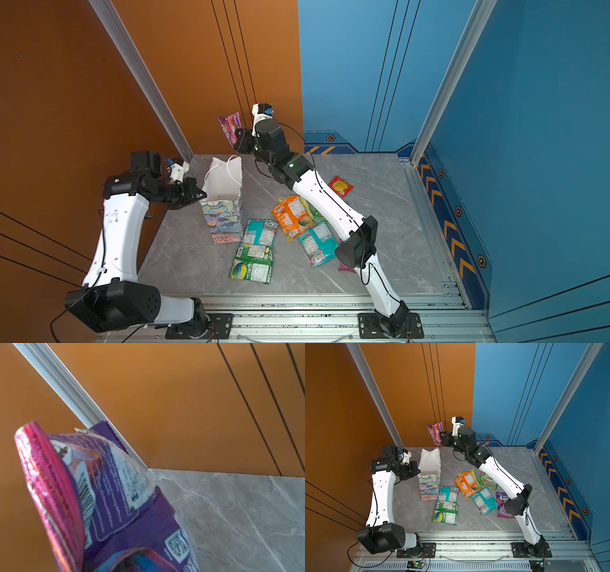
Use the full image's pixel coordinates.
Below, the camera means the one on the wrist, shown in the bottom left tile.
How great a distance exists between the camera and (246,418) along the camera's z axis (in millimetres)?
492

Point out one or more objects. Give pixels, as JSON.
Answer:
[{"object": "purple snack packet", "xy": [113, 517]}]

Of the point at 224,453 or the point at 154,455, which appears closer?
the point at 224,453

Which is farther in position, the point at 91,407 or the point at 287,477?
the point at 91,407

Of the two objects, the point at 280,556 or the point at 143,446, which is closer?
the point at 280,556

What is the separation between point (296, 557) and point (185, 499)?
224 mm

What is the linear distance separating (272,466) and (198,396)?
200mm

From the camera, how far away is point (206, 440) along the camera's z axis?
57.7 cm

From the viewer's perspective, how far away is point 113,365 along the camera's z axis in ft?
1.605

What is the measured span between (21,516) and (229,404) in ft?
1.510

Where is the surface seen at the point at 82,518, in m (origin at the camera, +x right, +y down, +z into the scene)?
(-0.026, 0.021, 0.090)

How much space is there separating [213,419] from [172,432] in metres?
0.104

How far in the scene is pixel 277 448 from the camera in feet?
1.718

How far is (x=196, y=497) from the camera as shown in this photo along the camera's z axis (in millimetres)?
639

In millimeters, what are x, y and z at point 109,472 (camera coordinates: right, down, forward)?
(-20, 6, 112)

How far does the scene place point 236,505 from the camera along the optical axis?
1.919 ft

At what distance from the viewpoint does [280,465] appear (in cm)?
55.9

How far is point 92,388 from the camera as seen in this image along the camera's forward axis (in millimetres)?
571
